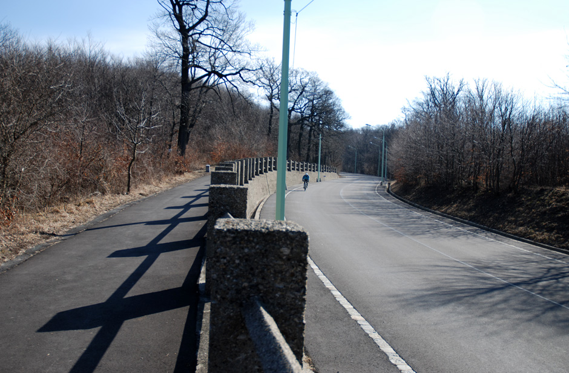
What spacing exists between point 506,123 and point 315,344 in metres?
19.0

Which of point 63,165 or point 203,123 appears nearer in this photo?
point 63,165

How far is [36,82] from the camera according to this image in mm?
11195

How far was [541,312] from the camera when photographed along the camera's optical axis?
6.86 meters

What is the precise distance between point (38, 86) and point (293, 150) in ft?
204

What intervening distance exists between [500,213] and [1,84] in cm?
1897

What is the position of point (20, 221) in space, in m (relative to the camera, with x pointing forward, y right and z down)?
(10.39, -6.68, 0.89)

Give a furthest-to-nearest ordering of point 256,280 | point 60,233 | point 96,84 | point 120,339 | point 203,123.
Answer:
1. point 203,123
2. point 96,84
3. point 60,233
4. point 120,339
5. point 256,280

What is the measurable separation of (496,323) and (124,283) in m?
5.92

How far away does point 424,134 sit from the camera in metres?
30.7

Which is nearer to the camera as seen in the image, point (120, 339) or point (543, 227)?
point (120, 339)

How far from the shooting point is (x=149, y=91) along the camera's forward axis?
28.2 meters

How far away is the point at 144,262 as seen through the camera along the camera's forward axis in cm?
816

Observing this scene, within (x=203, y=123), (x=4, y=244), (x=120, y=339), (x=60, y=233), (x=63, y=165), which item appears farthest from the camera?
(x=203, y=123)

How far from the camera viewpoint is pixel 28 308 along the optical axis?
5.58m

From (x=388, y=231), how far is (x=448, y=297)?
27.4 feet

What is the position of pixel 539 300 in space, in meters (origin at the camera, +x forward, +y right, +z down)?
(7.54, 4.68, 2.10)

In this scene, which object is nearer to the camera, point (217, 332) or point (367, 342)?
point (217, 332)

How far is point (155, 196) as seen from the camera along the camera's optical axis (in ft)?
61.5

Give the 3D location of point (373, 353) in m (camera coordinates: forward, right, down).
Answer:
(4.89, 1.06, 2.00)

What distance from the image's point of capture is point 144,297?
20.5 ft

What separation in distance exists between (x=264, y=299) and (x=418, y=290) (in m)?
5.70

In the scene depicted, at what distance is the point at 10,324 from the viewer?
16.5 feet
